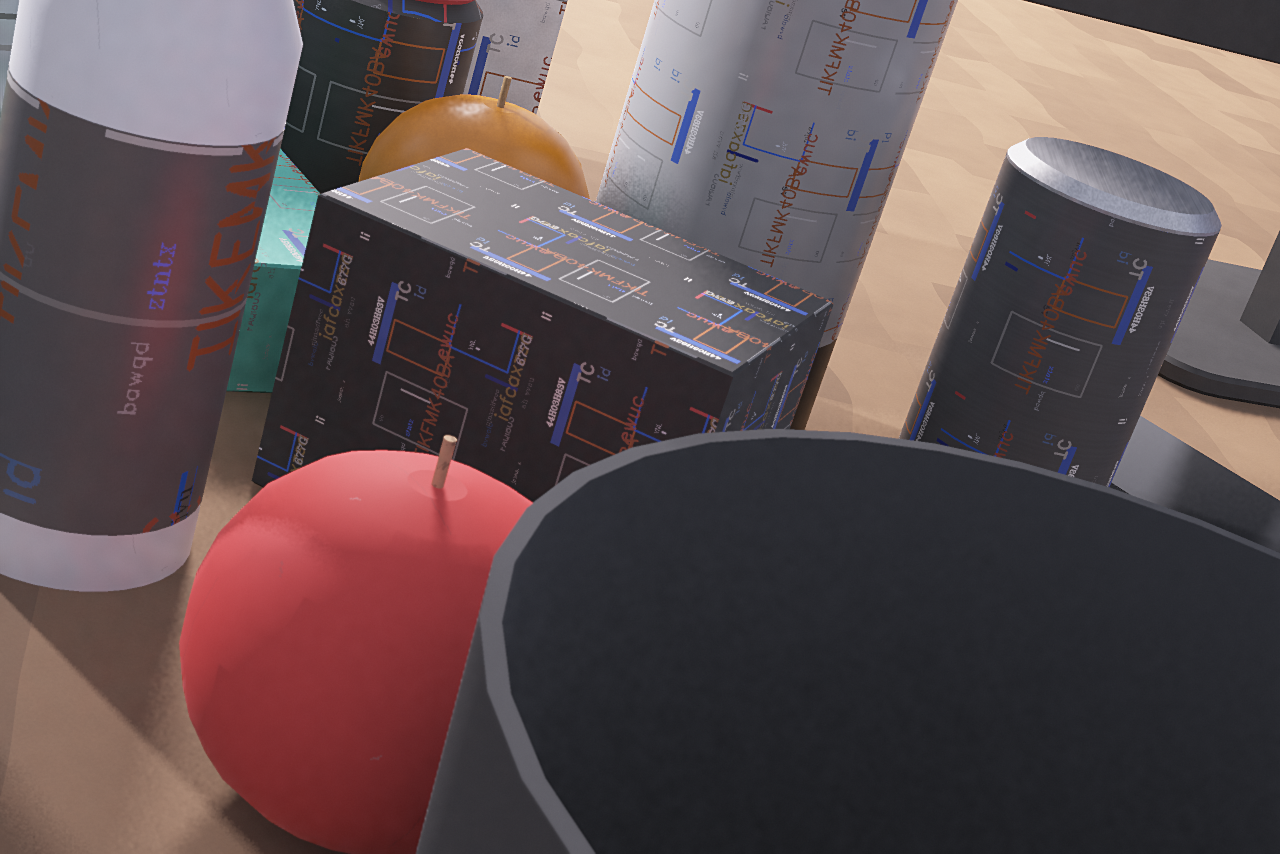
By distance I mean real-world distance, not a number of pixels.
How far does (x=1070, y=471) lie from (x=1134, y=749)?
0.214 meters

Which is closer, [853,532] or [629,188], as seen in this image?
[853,532]

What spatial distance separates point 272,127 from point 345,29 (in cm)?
26.7

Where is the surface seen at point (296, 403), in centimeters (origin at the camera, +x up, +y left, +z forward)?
(0.6, 8.8, 50.1)

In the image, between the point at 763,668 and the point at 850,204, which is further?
the point at 850,204

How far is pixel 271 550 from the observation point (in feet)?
1.179

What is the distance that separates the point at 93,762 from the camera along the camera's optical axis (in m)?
0.391

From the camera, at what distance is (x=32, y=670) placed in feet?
1.353

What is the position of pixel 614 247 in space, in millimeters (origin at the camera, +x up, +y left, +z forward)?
(47, 7, 508)

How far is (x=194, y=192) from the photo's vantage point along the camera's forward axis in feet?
1.344

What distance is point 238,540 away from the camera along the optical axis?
367 mm

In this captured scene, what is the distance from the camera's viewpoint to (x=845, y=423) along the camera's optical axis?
0.673m

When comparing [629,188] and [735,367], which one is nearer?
[735,367]

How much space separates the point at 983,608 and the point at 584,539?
0.097 m

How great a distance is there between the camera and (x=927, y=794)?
0.385 metres

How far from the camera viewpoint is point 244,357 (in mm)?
554

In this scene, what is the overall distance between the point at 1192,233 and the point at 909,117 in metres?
0.092
